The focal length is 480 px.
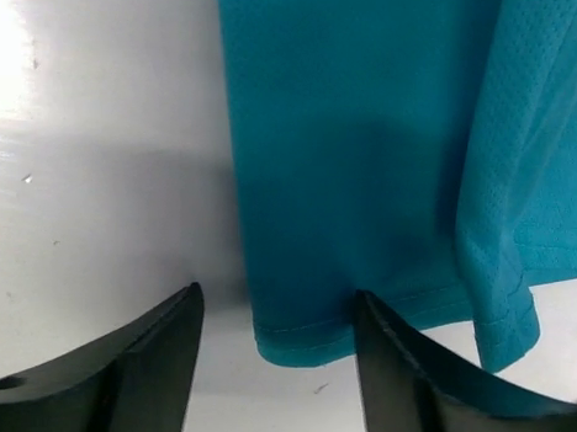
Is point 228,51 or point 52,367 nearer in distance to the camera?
point 52,367

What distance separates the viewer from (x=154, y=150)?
0.404 ft

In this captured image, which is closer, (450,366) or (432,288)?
(450,366)

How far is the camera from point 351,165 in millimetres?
135

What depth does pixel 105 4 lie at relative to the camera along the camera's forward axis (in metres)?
0.10

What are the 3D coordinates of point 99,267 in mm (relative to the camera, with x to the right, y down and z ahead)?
(-54, 15, 137)

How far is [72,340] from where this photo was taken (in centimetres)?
14.9

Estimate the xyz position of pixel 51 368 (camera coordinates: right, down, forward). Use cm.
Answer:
(-4.1, 2.6, 8.2)

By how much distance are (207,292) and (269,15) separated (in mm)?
84

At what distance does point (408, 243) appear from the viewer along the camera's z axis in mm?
152

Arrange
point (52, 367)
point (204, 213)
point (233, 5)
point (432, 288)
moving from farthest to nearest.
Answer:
1. point (432, 288)
2. point (204, 213)
3. point (233, 5)
4. point (52, 367)

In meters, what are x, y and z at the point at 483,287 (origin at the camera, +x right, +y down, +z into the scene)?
(0.054, 0.020, 0.131)

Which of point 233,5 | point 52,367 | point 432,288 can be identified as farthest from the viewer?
point 432,288

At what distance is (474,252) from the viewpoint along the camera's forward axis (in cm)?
13.3

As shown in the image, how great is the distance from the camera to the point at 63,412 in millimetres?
64

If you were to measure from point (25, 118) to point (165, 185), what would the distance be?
3.6 cm

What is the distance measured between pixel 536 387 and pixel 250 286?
18.5 cm

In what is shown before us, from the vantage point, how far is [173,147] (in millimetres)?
124

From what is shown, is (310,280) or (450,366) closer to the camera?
(450,366)

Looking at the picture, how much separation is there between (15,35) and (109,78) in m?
0.02

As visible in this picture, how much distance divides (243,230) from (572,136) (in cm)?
10.8

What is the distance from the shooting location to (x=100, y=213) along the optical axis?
12.8 centimetres

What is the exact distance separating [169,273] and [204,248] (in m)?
0.01
